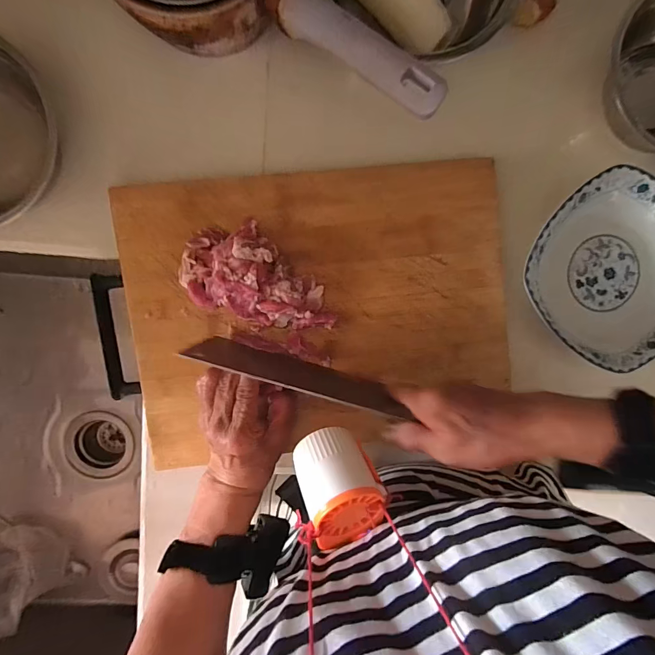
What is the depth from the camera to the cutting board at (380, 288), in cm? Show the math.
Edges: (130, 328), (502, 280)
True size parallel to the image plane ≈ 37.3 cm
Size in pixels = √((502 - 130)² + (328 - 280)²) = 375 px
Focal length ≈ 380 px
Distance = focal length × true size / size in pixels = 380 × 37.3 / 375 = 37.8 cm
